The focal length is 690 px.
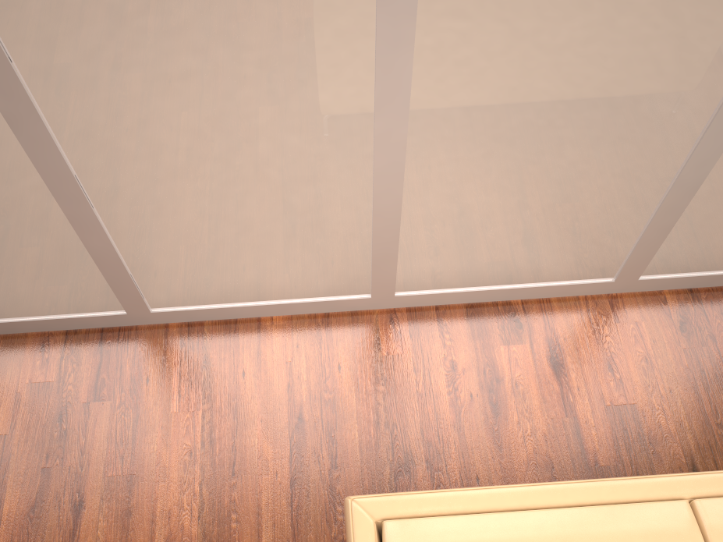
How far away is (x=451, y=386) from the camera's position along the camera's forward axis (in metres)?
2.79

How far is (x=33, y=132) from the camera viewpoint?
1.96 meters

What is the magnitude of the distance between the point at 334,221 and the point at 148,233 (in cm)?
65

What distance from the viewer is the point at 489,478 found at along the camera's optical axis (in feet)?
8.48

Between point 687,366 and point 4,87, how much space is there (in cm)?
263

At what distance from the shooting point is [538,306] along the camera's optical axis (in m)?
3.00

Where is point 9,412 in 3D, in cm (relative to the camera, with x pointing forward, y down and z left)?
(273, 58, 144)

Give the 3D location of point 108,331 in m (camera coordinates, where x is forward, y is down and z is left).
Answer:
(2.93, 0.26, 1.09)

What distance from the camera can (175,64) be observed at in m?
1.82

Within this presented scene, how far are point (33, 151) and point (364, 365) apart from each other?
4.82 ft

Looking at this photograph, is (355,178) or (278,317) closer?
(355,178)

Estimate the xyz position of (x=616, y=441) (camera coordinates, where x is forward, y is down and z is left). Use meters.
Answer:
(2.67, 0.66, -1.00)

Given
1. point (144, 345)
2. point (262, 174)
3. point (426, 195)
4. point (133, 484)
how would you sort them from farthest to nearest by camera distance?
point (144, 345)
point (133, 484)
point (426, 195)
point (262, 174)

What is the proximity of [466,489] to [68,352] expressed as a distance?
1895 mm

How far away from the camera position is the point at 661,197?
8.08 feet

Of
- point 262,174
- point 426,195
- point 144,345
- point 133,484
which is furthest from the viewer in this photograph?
point 144,345

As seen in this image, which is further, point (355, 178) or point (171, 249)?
point (171, 249)

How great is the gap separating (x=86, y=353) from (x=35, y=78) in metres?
1.39

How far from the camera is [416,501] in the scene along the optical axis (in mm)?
1759

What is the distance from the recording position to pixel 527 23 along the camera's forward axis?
1808mm

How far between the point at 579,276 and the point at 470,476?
3.09 feet

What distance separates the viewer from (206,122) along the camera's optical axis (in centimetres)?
199

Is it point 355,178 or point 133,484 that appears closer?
point 355,178
